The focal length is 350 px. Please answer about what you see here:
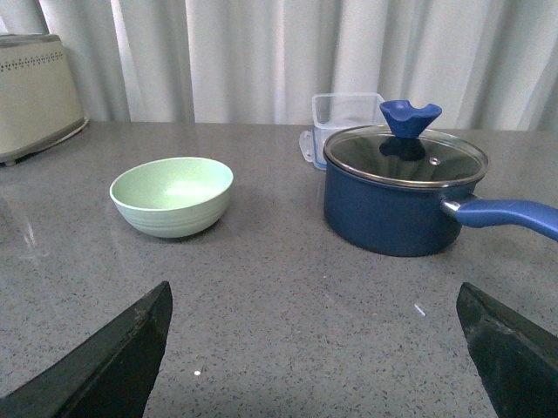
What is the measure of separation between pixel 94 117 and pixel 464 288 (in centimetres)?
87.1

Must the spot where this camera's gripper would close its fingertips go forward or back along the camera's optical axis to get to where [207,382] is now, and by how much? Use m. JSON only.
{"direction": "forward", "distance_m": 0.141}

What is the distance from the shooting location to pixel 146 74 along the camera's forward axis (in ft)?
2.37

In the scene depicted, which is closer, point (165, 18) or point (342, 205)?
point (342, 205)

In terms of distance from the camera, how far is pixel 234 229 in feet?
1.33

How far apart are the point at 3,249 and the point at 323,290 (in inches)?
13.85

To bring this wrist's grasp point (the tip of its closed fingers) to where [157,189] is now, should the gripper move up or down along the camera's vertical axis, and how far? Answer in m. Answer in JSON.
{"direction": "up", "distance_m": 0.052}

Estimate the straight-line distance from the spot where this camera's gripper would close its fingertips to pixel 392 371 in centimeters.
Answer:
18.7

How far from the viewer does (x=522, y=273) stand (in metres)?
0.34

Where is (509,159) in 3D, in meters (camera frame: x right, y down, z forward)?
(0.403, -0.094, 0.602)

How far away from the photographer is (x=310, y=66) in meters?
0.70

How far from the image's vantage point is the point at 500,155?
622 mm

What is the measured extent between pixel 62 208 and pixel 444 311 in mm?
466

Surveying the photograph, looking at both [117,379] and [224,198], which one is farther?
[224,198]

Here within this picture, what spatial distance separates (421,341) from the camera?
269 millimetres

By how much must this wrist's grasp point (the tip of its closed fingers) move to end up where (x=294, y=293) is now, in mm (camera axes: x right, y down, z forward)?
(6, 51, 215)

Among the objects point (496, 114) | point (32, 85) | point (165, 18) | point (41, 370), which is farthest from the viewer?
point (496, 114)

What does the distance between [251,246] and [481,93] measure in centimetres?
66.4

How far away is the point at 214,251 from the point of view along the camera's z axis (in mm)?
372

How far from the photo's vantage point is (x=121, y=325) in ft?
0.26

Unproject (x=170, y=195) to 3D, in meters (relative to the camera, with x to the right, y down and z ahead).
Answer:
(-0.138, -0.023, 0.440)

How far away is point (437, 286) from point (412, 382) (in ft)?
0.37

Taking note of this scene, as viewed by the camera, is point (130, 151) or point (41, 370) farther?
point (130, 151)

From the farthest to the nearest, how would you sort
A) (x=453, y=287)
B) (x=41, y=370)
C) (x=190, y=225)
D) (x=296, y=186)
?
(x=296, y=186), (x=190, y=225), (x=453, y=287), (x=41, y=370)

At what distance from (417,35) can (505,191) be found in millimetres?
373

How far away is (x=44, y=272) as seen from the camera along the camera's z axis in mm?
344

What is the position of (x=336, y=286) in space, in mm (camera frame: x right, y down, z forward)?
(54, 68, 324)
